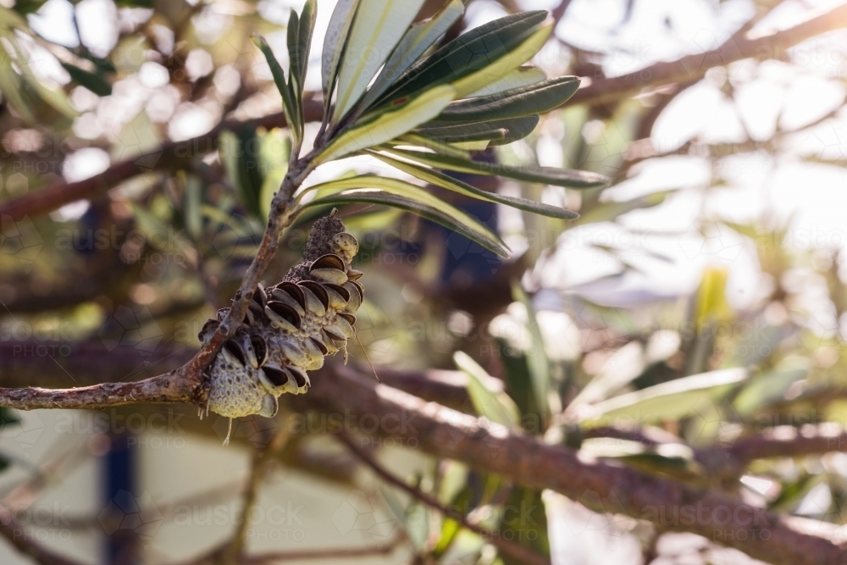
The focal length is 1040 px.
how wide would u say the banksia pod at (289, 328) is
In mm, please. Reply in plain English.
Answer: My estimate is 49 mm.
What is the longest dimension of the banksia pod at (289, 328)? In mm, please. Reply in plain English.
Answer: Probably 97 mm.
